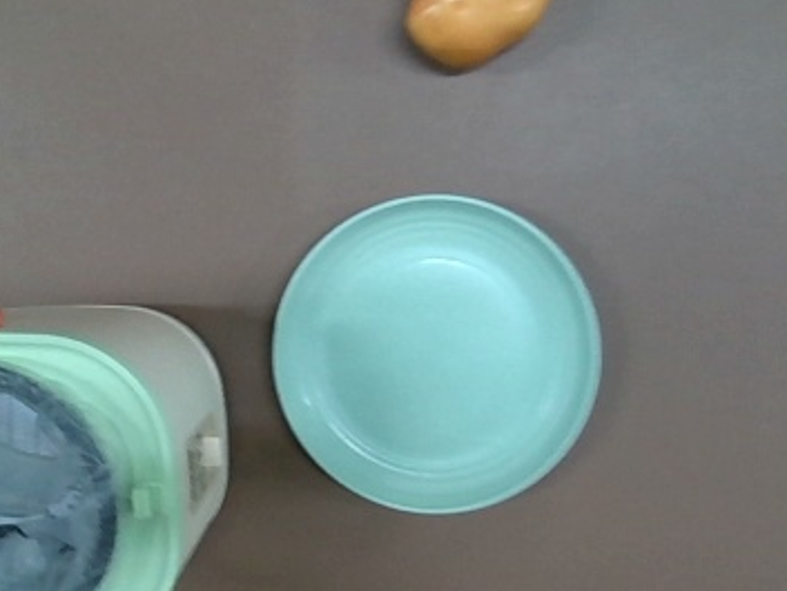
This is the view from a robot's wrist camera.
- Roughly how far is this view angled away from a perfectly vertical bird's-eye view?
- 7 deg
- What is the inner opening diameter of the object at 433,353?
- 18.8 centimetres
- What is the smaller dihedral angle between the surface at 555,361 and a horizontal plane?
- 23 deg
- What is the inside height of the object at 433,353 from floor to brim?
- 1.9 centimetres
